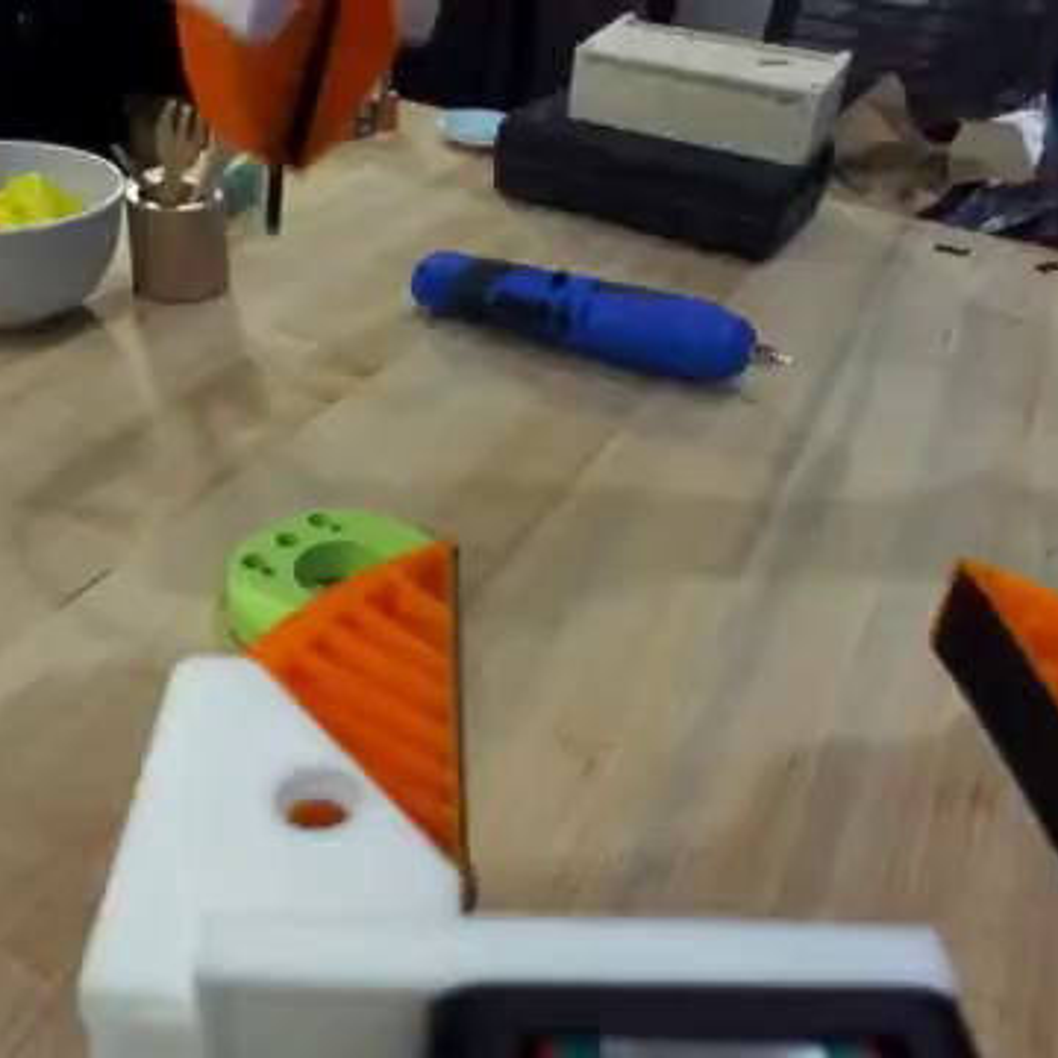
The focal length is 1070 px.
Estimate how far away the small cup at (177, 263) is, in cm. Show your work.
True size: about 5.6 cm
Endpoints: (177, 207), (177, 301)
Size in the image = 301 - 207 = 94 px
Distance from the camera = focal length * true size / size in the image = 1070 * 5.6 / 94 = 63.7 cm
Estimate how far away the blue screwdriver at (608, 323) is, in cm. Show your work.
True size: about 23.0 cm
Endpoints: (414, 286), (783, 357)
Size in the image = sqrt((783 - 414)^2 + (357 - 286)^2) = 376 px
Distance from the camera = focal length * true size / size in the image = 1070 * 23.0 / 376 = 65.5 cm
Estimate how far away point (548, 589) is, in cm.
45.5
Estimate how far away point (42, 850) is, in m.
0.331
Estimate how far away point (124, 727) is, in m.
0.374
